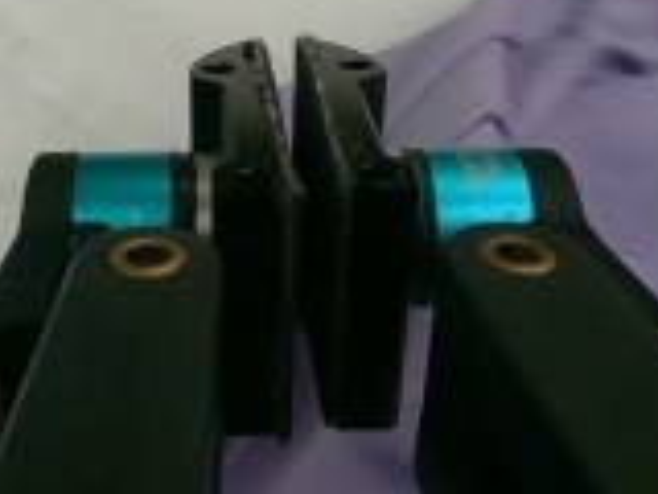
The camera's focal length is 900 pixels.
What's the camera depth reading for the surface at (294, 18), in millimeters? 196 millimeters
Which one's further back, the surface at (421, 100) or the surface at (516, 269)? The surface at (421, 100)
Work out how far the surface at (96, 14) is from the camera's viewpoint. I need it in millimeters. 195 millimeters
